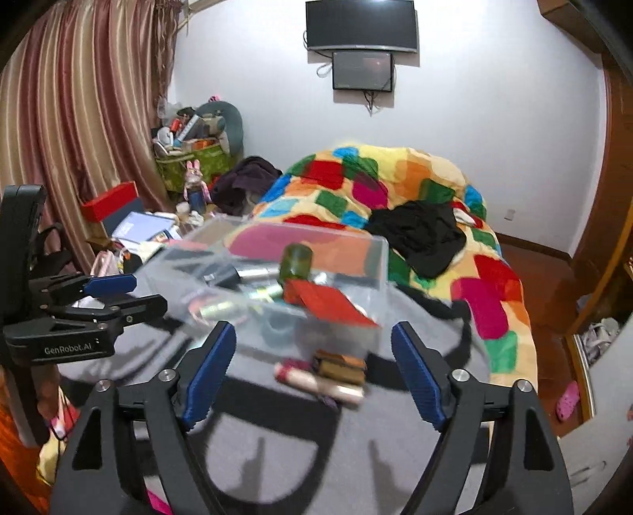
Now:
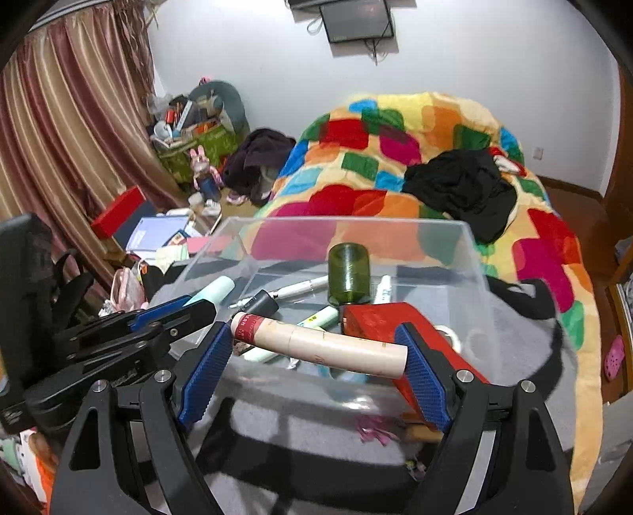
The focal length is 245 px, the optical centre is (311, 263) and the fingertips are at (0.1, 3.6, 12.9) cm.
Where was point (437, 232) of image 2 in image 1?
[364, 245]
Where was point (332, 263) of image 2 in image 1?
[284, 258]
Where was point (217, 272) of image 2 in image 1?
[194, 258]
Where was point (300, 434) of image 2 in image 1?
[239, 365]
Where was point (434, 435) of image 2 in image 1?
[339, 371]
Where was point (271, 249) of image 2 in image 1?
[242, 248]
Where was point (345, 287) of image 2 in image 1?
[290, 272]
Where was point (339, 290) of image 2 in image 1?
[285, 274]
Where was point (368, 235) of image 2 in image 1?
[319, 252]
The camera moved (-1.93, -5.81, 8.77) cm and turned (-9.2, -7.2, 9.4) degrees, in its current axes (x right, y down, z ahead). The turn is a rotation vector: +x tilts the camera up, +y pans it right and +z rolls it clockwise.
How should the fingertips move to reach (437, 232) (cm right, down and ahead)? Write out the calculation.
In image 1: (364, 245)
Lens distortion: too large to triangulate
Depth ≈ 20.7 cm
Right of the camera ≈ 11.9 cm
Down from the camera ≈ -2.9 cm
Offset = (right, down, depth) - fingertips = (11.9, -2.9, 20.7) - (0.1, 3.6, 12.9) = (11.8, -6.5, 7.8) cm
Would closing now pinch that exact spot? no
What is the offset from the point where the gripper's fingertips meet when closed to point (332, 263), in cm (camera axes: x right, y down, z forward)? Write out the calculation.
In image 1: (284, 258)
Lens distortion: small
With the camera's turn undone = (284, 258) rotated by (9.2, 7.2, -9.4) degrees = (311, 220)
Shift in y = 220 - 263 = -43 px
Pixels from centre = 220 - 263 = -43 px
Depth = (focal length × move down - pixels from centre × move ahead) / shift = (245 × (-5.81) - (-43) × 8.77) / (-43) = (-1423.45 - (-377.11)) / (-43) = -1046.34 / (-43) = 24.3 cm
Right of the camera = (x - centre x) × depth / focal length = (332 - 311) × 24.3 / 245 = 2.1 cm
Down from the camera = (y - centre y) × depth / focal length = (263 - 263) × 24.3 / 245 = 0.0 cm
Offset = (right, down, depth) - fingertips = (2.1, 0.0, 24.3) - (0.1, 3.6, 12.9) = (2.0, -3.6, 11.4) cm
Would closing now pinch that exact spot? no
